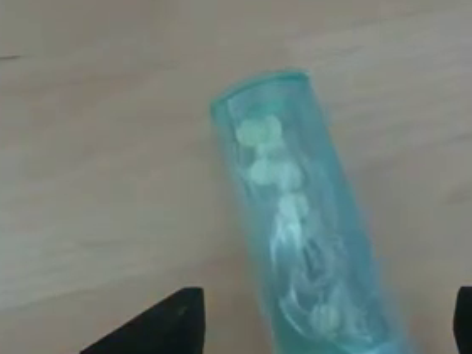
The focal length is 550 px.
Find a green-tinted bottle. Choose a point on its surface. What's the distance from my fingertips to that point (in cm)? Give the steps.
Where the fingertips would meet: pixel (326, 314), depth: about 11.0 cm
Green-tinted bottle: pixel (311, 240), depth: about 11.4 cm
Forward = object depth - fingertip depth = 11.4 - 11.0 = 0.4 cm
Right of the fingertips: about -0.3 cm
Down from the fingertips: about -1.5 cm
Straight-line distance = sqrt(forward^2 + right^2 + down^2) = sqrt(0.4^2 + (-0.3)^2 + (-1.5)^2) = 1.6 cm
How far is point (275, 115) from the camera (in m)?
0.118
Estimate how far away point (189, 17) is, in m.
0.128
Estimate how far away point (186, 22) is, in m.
0.127
